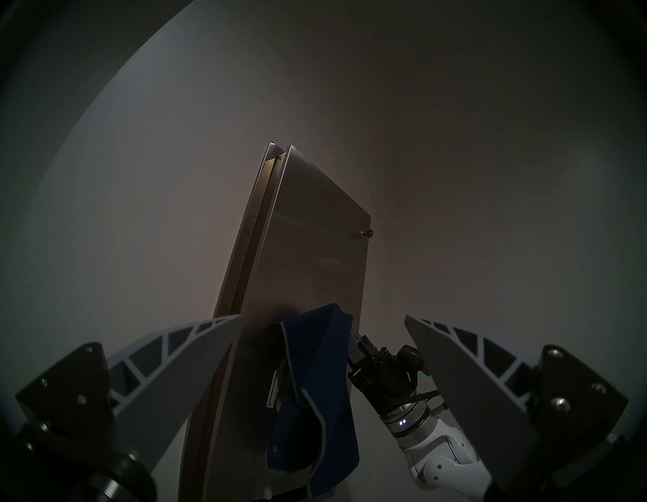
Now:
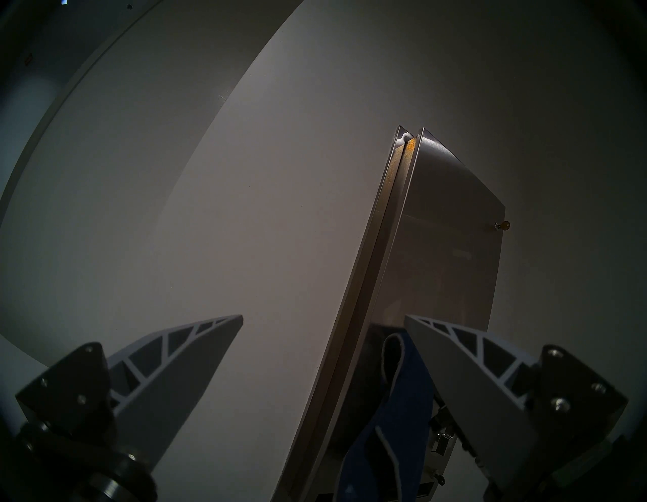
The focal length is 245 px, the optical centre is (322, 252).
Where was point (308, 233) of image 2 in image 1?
[170, 248]
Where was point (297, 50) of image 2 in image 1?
[169, 56]
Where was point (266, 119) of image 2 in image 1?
[126, 126]
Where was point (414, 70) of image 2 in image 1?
[291, 84]
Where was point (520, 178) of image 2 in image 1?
[388, 188]
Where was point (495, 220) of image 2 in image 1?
[360, 229]
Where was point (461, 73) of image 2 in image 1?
[339, 90]
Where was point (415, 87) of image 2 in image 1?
[291, 101]
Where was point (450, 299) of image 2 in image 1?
[320, 302]
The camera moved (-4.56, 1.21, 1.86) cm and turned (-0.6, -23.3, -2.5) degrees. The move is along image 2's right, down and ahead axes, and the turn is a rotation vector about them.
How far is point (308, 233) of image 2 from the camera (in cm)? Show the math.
Same point in image 1: (170, 248)
Lens distortion: too large to triangulate
Depth: about 37.1 cm
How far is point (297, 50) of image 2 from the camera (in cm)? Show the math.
Same point in image 1: (169, 56)
Lens distortion: too large to triangulate
Depth: about 38.6 cm
